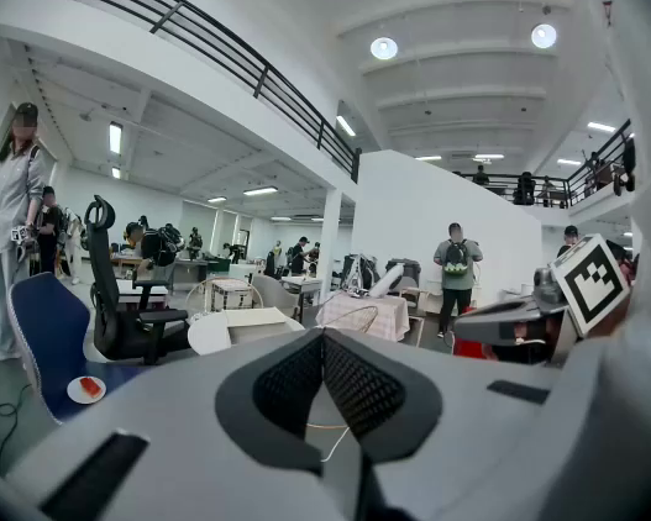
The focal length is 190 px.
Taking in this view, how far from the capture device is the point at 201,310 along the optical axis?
9.798 feet

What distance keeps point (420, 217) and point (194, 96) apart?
13.858 ft

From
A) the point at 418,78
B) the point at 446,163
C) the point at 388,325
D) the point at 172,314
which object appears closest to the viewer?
the point at 172,314

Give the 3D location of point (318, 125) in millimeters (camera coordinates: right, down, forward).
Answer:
(-139, -2602, 3042)

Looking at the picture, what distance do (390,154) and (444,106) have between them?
315.7cm

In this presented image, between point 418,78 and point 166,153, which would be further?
point 418,78

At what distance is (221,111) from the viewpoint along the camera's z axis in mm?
1460

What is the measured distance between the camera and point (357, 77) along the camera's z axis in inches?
147.41

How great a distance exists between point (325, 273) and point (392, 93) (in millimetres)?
5740

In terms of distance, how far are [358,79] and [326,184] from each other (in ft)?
12.23

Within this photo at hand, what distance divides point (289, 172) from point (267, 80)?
182.7 centimetres

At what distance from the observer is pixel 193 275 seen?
3.77 metres

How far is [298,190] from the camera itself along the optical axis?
182.60 inches

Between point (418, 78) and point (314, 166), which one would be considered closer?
point (314, 166)

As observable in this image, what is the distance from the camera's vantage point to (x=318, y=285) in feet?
11.87

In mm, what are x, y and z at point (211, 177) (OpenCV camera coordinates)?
(-2734, -1946, 3763)

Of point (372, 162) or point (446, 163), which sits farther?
point (446, 163)

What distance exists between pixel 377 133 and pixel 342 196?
3.38 metres

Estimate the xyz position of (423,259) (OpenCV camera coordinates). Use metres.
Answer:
(2.015, 0.017, 3.619)

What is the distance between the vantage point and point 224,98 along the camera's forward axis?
141.7 cm

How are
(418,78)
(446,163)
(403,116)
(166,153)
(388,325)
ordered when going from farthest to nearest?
1. (446,163)
2. (403,116)
3. (418,78)
4. (166,153)
5. (388,325)

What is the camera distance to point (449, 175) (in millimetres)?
3373

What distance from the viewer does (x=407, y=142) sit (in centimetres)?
652.4
